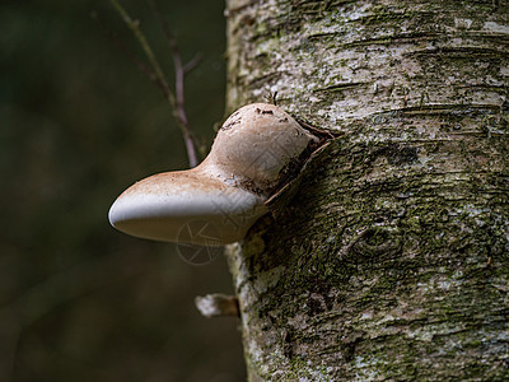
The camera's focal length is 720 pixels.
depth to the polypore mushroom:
44.9 centimeters
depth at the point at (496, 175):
43.8 centimeters
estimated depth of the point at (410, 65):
46.5 centimeters
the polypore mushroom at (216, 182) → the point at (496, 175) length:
17.2 centimeters
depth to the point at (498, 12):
47.6 centimeters
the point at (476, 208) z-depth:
42.9 centimeters
